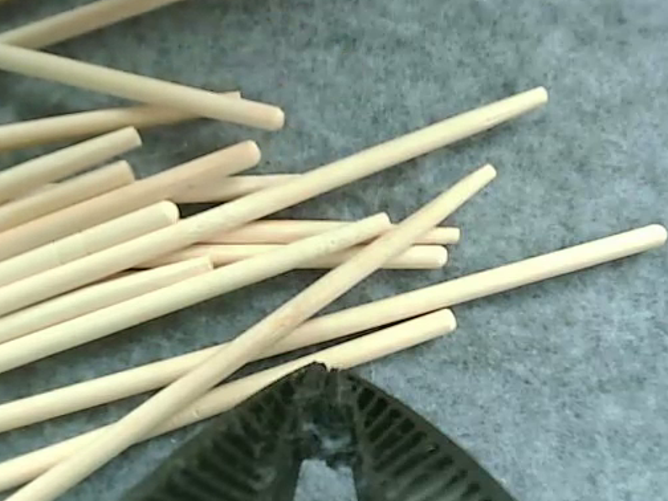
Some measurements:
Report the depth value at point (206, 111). Roughly 13.8 cm.
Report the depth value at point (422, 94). Roughly 15.2 cm.
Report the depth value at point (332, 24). Roughly 15.4 cm.
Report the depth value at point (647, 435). Roughly 13.9 cm.
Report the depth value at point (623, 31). Roughly 15.8 cm.
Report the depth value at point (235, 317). Roughly 14.0 cm.
